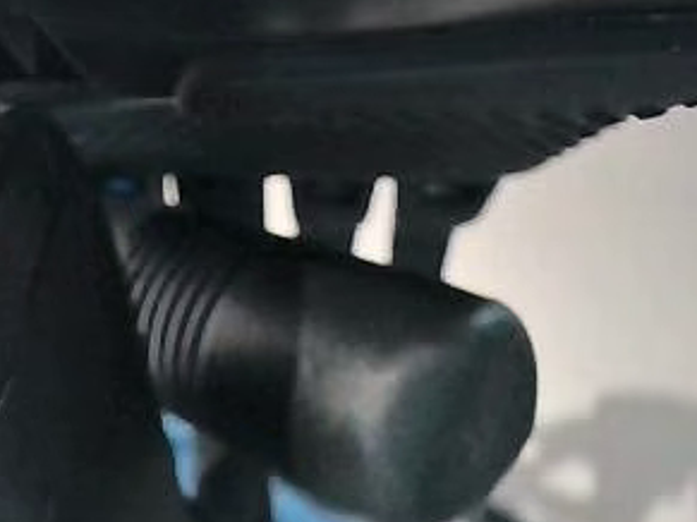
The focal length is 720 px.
Looking through the camera, the spot at (x=207, y=266) is about one hundred two millimetres away.
The spot at (x=588, y=123) appears at a camera distance of seventy-six millimetres.
The distance between the lens and the spot at (x=386, y=405) is ninety-two millimetres.
The camera sees the spot at (x=487, y=365) at a depth of ninety-seven millimetres.
